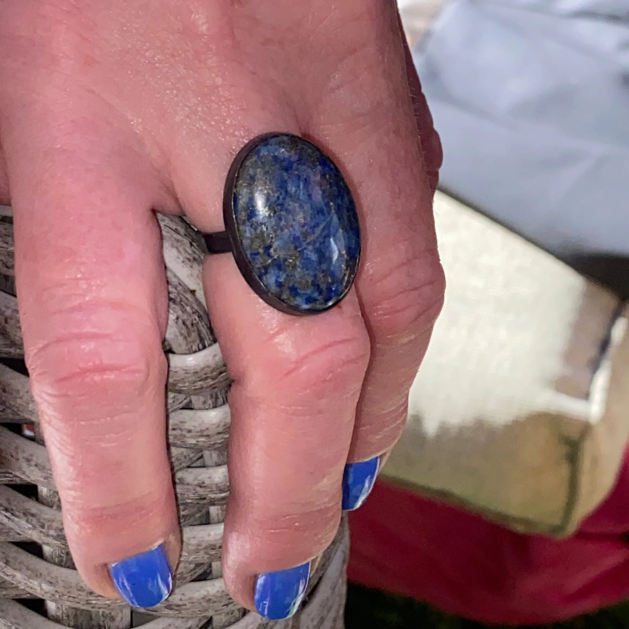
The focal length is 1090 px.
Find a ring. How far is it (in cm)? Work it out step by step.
Location: (290, 224)
Opposite edges: (263, 134), (316, 312)
Size in pixels = sqrt((316 - 263)**2 + (312 - 134)**2) = 186 px
Real size ~ 2.6 cm
Depth = focal length * real size / size in pixels = 1090 * 2.6 / 186 = 15.2 cm
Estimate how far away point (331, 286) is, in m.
0.155
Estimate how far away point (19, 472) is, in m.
0.154
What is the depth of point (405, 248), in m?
0.175
